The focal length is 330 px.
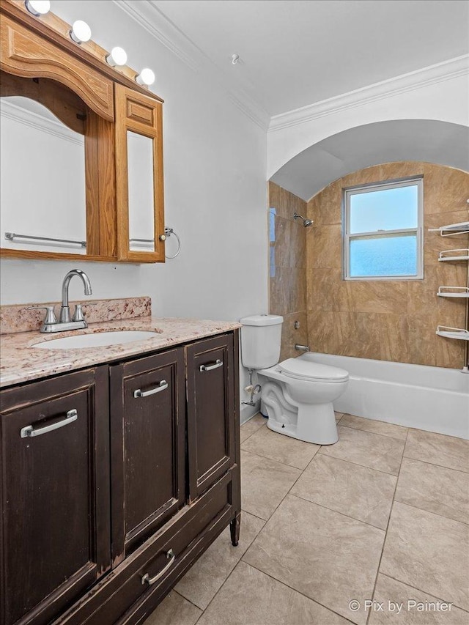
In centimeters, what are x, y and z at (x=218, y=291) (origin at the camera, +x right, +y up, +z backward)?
(-11, 15, -227)

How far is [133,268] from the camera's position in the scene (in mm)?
1659

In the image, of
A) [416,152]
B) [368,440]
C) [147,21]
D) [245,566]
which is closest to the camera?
[245,566]

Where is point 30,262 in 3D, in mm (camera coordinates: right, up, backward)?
(-778, 190, -1269)

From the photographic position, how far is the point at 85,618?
817 millimetres

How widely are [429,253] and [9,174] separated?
10.3ft

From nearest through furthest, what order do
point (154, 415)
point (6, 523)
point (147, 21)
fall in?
point (6, 523), point (154, 415), point (147, 21)

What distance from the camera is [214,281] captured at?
223 cm

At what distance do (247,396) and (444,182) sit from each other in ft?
8.20

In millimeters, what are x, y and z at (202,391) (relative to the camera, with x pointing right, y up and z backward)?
(-114, -283, -1189)

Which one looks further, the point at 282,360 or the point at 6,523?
the point at 282,360

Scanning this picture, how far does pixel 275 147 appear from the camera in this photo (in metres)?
2.83

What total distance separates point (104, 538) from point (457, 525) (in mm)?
1559

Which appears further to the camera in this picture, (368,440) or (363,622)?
(368,440)

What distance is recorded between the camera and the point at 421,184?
9.94 feet

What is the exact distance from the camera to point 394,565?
1317 millimetres

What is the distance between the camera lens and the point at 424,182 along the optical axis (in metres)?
2.98

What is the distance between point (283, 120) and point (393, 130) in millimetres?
853

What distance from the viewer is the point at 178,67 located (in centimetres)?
192

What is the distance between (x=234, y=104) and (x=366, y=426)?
2612 mm

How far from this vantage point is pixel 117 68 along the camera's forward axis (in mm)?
1457

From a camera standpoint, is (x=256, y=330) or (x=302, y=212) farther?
(x=302, y=212)

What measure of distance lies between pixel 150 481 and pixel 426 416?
2285 millimetres
